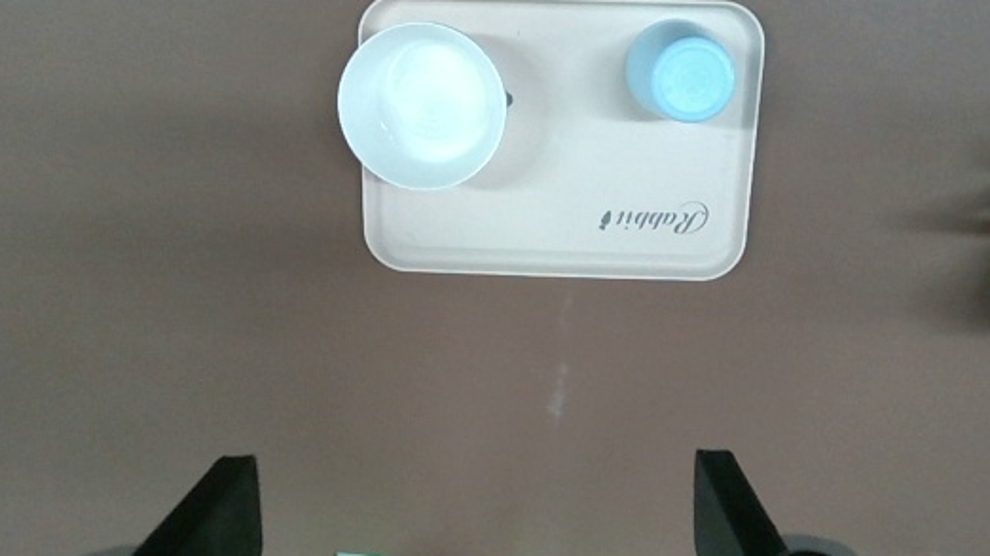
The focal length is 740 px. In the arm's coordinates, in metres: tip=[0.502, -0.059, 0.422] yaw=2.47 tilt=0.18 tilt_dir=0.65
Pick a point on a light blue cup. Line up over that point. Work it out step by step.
Light blue cup: pixel (679, 71)
Spot straight below the gripper: (537, 125)
Gap right in the image ≈ 0.096 m
Gap up in the image ≈ 0.050 m
Image right, in the arm's axes = (cos(yaw), sin(yaw)) = (cos(2.47), sin(2.47)) = (-0.783, 0.622)
Image up, in the arm's axes = (-sin(yaw), cos(yaw)) = (-0.622, -0.783)
Move = gap right · image right + gap up · image up = 0.096 · (-0.783, 0.622) + 0.050 · (-0.622, -0.783) = (-0.106, 0.021) m
Target = tip + move = (0.502, -0.059) + (-0.106, 0.021) = (0.396, -0.038) m
Distance to move = √((-0.106)² + 0.021²) = 0.108 m
Already lined up (within 0.02 m)? 0.108 ≥ 0.02, so no
